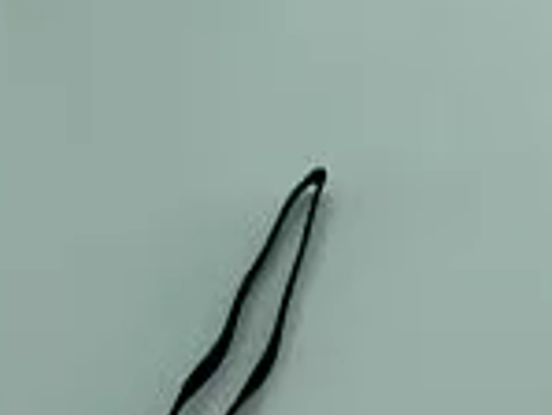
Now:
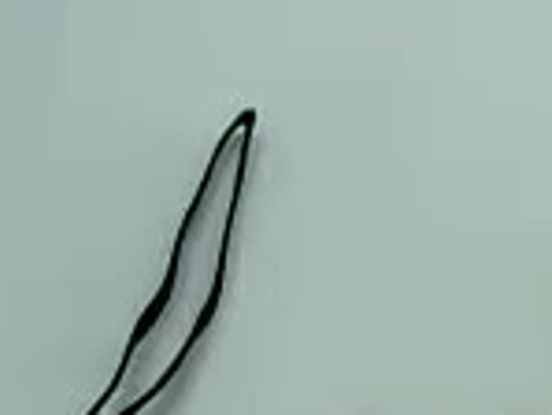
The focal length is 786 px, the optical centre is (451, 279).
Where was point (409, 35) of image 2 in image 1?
[495, 97]
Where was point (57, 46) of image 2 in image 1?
[141, 98]
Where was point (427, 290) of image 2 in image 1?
[490, 362]
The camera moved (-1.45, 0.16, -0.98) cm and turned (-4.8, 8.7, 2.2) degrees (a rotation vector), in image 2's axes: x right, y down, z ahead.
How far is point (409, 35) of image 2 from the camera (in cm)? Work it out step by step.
In image 1: (495, 97)
Lens distortion: too large to triangulate
Estimated depth ~ 31.0 cm
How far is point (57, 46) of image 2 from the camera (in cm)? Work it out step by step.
In image 1: (141, 98)
Lens distortion: too large to triangulate
Estimated depth ~ 28.2 cm
